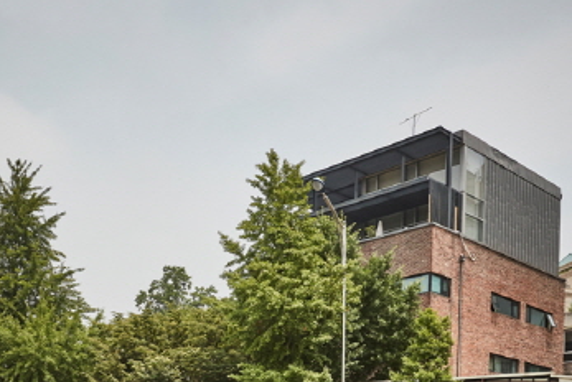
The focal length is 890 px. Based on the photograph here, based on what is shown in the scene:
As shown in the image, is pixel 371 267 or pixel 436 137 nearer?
pixel 371 267

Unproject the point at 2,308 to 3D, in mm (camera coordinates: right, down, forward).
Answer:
(-14884, 6170, 45527)

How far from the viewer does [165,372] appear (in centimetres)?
4170

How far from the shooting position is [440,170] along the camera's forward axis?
5770cm

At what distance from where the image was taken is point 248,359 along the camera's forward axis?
138 feet

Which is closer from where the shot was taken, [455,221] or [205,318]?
[205,318]

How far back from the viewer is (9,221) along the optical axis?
47.1 meters

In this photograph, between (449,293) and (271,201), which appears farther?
(449,293)

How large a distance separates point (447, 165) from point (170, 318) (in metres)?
20.3

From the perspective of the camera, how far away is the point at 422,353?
3341 cm

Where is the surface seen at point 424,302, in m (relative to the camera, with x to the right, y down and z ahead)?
(7.85, 6.36, 50.82)

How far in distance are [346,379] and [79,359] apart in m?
13.4

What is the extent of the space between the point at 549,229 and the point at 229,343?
32.8 metres

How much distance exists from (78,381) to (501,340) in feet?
86.9

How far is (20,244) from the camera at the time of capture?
4772 cm

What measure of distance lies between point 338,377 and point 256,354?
649 cm

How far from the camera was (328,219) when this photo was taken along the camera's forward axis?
43.8 meters

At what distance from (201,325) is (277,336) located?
29.3 feet

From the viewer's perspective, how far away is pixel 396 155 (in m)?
60.7

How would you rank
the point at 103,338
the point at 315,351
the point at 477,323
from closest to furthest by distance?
the point at 315,351
the point at 103,338
the point at 477,323

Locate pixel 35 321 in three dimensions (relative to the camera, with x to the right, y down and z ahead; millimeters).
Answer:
(-12432, 6490, 43089)

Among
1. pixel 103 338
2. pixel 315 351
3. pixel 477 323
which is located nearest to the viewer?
pixel 315 351

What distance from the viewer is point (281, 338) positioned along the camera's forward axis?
120ft
